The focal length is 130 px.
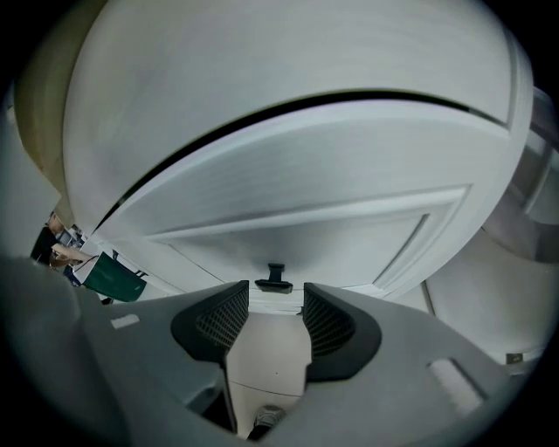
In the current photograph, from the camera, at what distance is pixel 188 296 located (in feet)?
0.206

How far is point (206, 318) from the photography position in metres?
0.052

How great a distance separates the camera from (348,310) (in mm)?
57

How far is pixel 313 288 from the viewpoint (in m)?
0.094
